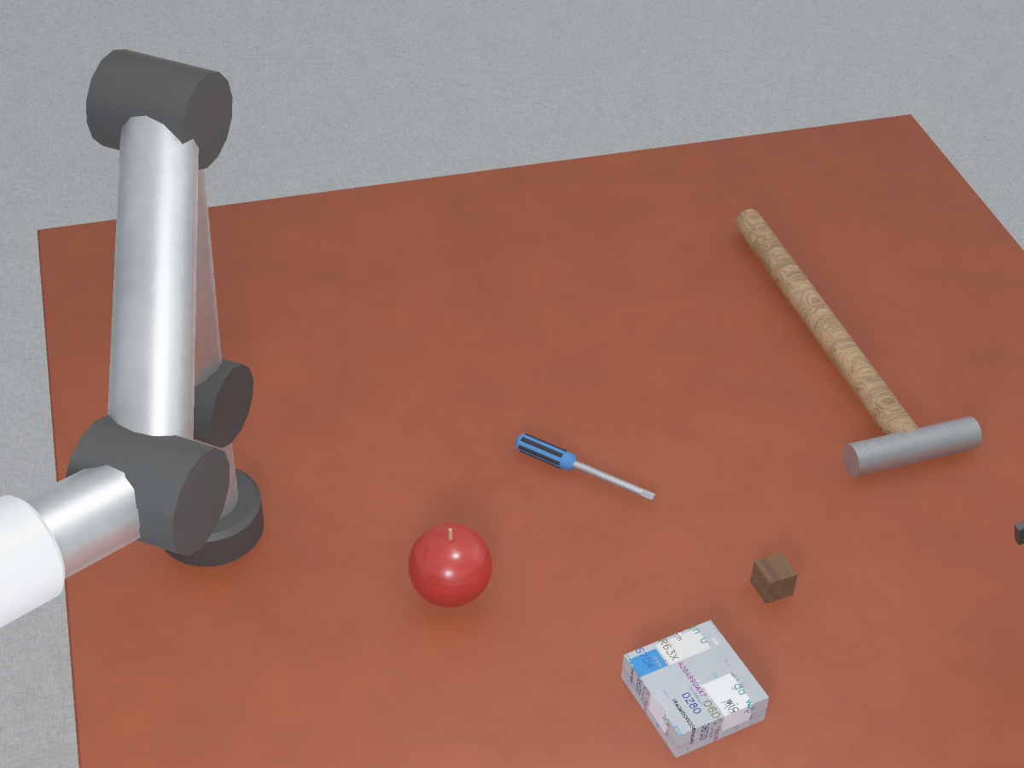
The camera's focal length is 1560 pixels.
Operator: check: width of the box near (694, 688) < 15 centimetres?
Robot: Yes
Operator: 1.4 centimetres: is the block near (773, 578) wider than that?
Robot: Yes
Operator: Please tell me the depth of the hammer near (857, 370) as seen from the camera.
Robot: It's 129.4 centimetres away.
